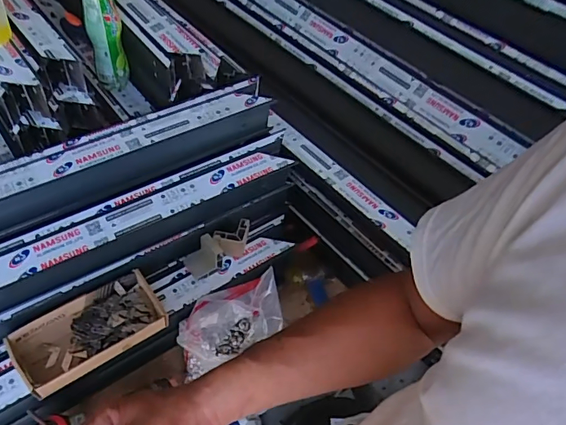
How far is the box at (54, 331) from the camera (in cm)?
63.7
